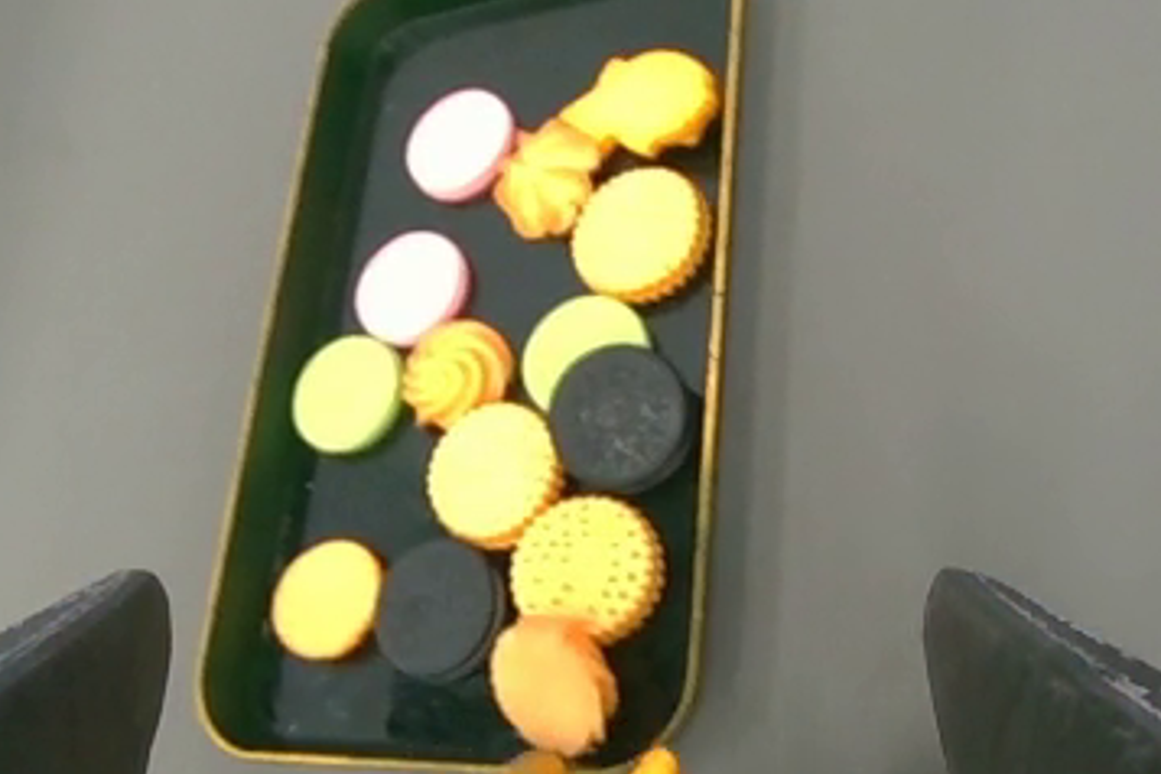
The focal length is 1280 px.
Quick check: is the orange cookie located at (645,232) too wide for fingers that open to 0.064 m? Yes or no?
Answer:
no
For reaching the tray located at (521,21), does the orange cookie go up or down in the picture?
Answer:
up
